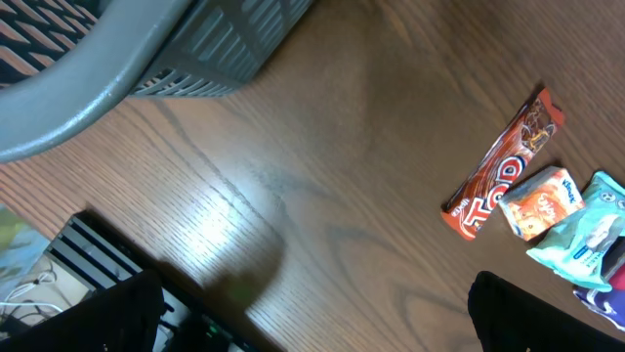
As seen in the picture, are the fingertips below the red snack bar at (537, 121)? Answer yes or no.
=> Yes.
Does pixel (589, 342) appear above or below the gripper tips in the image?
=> In the image, pixel (589, 342) is below the gripper tips.
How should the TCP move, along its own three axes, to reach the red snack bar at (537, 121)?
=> Move the gripper 237 mm to the right, 23 mm down and 255 mm forward.
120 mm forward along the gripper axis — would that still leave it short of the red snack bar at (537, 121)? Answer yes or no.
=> yes
